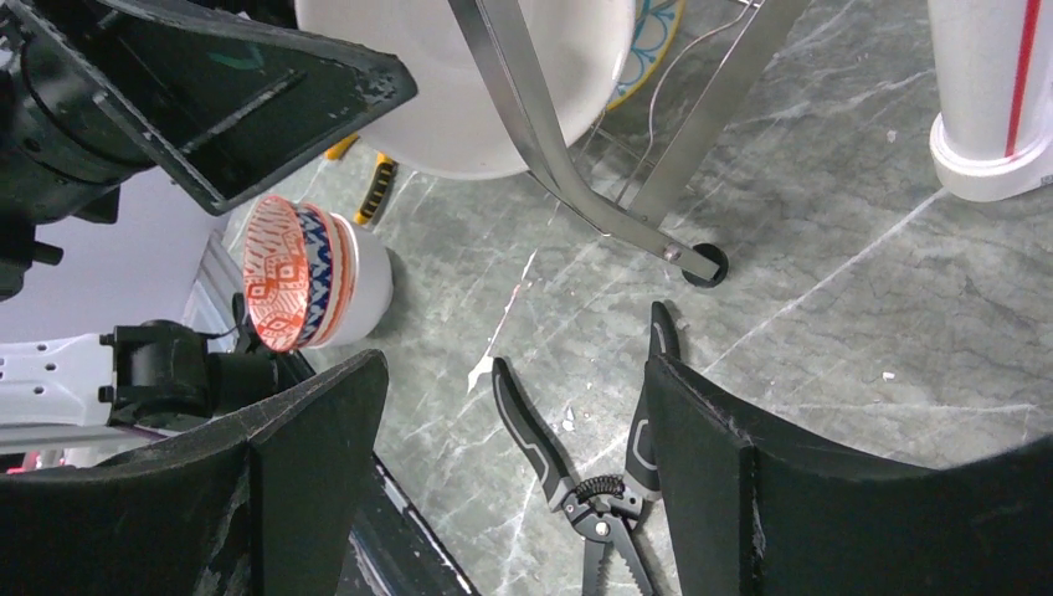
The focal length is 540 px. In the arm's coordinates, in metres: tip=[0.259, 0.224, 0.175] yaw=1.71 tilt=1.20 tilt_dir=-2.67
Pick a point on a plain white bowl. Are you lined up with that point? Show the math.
Plain white bowl: at (440, 135)
Where the gripper would land if lowered vertically: (733, 384)
Offset right in the picture ≈ -0.053 m
Offset up in the picture ≈ 0.091 m
Picture right, in the arm's axes = (cos(yaw), sin(yaw)) = (cos(1.71), sin(1.71)) = (-0.139, 0.990)
Picture up, in the arm's axes = (-sin(yaw), cos(yaw)) = (-0.990, -0.139)
Move = offset right · picture right + offset up · picture up = -0.053 · (-0.139, 0.990) + 0.091 · (-0.990, -0.139) = (-0.083, -0.065) m
New position = tip + move = (0.259, 0.224) + (-0.083, -0.065) = (0.176, 0.159) m
Length of the move = √((-0.083)² + (-0.065)²) = 0.105 m
Lined up (within 0.02 m)? 0.105 ≥ 0.02, so no
